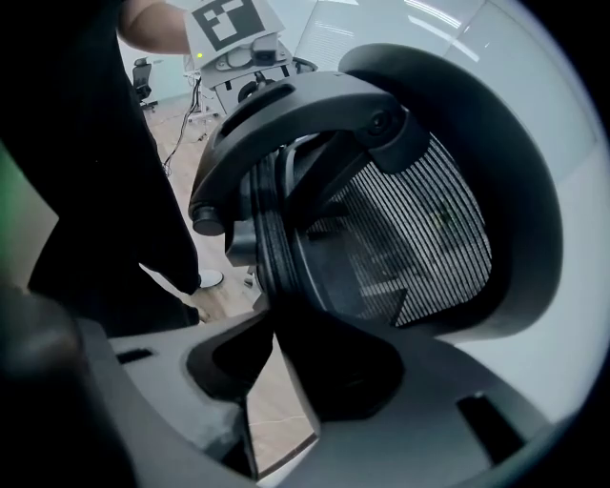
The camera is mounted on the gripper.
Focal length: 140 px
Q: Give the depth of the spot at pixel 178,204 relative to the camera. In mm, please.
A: 1023 mm.
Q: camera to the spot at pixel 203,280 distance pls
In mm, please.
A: 895 mm.
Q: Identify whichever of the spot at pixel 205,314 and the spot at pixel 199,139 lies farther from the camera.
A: The spot at pixel 199,139.
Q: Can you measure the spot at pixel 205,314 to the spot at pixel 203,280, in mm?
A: 236 mm.
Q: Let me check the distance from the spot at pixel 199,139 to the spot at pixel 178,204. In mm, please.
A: 1094 mm.
